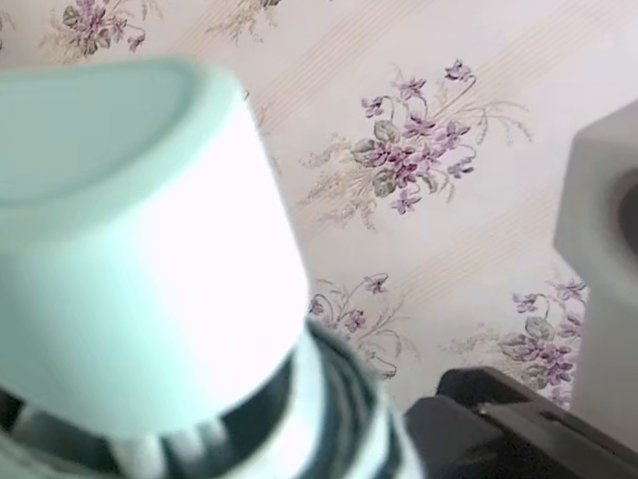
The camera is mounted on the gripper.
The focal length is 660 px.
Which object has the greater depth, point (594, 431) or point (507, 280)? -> point (507, 280)
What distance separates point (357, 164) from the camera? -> 77 cm
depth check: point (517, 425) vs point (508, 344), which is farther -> point (508, 344)
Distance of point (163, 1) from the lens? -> 75 cm
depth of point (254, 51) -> 75 cm
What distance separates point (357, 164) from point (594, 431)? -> 60 cm
